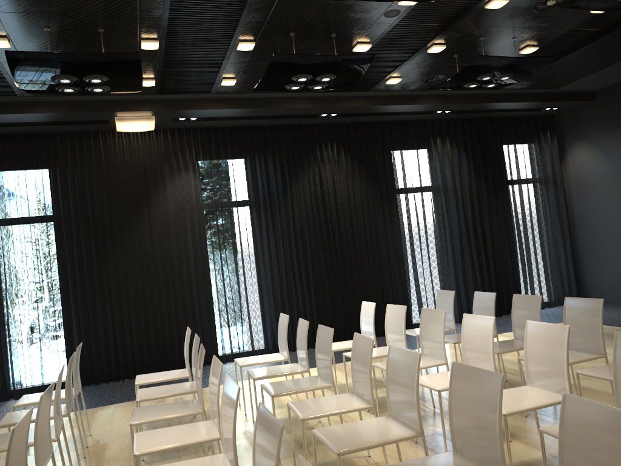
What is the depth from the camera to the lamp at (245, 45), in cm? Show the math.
Edges: (237, 45), (254, 46)
Real size across the view: about 17.8 cm
Apparent size = sqrt((254 - 237)^2 + (46 - 45)^2) = 17 px
Focal length: about 540 px
Depth = focal length * real size / apparent size = 540 * 17.8 / 17 = 565.4 cm
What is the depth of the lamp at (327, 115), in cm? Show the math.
Edges: (317, 115), (341, 115)
Real size across the view: about 36.7 cm
Apparent size = 341 - 317 = 24 px
Depth = focal length * real size / apparent size = 540 * 36.7 / 24 = 825.8 cm
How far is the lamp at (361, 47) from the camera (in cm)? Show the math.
Edges: (354, 46), (371, 46)
Real size across the view: about 19.1 cm
Apparent size = 371 - 354 = 17 px
Depth = focal length * real size / apparent size = 540 * 19.1 / 17 = 606.7 cm
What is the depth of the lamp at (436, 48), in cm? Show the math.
Edges: (428, 48), (445, 47)
Real size across the view: about 20.6 cm
Apparent size = sqrt((445 - 428)^2 + (48 - 47)^2) = 17 px
Depth = focal length * real size / apparent size = 540 * 20.6 / 17 = 654.4 cm
